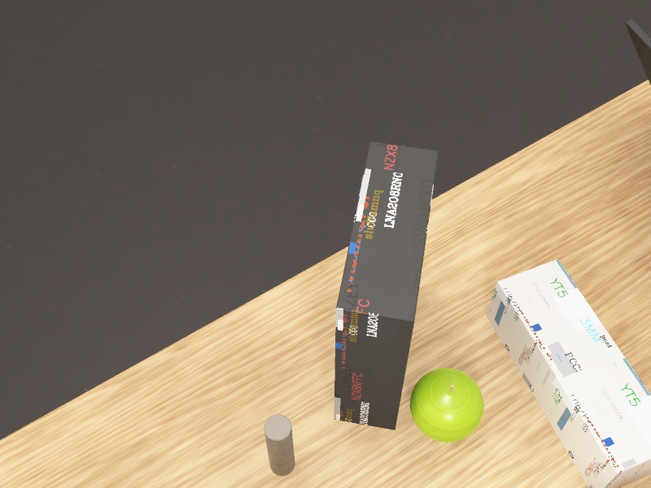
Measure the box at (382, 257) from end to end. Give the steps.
Physical size: about 26.2 cm
Edge pixels: (359, 423), (399, 145)
Apparent size = sqrt((399 - 359)^2 + (423 - 145)^2) = 281 px
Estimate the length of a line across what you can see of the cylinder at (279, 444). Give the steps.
Physical size: about 2.1 cm
Edge pixels: (267, 446), (292, 444)
Apparent size = sqrt((292 - 267)^2 + (446 - 444)^2) = 25 px
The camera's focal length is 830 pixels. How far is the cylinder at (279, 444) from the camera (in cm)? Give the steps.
Depth = focal length * physical size / apparent size = 830 * 2.1 / 25 = 69.7 cm
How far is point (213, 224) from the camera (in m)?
1.771
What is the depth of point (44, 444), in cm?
77.4
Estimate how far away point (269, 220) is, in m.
1.775
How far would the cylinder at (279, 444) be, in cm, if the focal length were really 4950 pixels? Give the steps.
Depth = focal length * physical size / apparent size = 4950 * 2.1 / 25 = 415.8 cm
